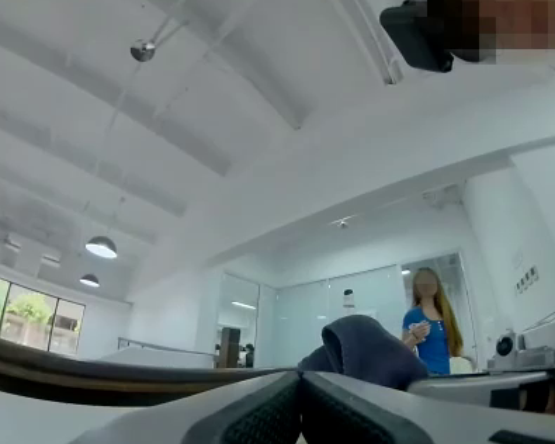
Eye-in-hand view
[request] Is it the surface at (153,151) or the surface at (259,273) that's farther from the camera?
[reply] surface at (259,273)
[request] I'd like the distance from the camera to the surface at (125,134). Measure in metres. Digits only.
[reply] 3.19
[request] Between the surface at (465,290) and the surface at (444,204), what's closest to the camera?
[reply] surface at (465,290)
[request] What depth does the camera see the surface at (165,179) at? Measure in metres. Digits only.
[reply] 4.11
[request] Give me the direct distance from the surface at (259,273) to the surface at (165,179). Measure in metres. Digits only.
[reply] 2.88
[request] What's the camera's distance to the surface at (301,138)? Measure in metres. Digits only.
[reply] 3.17
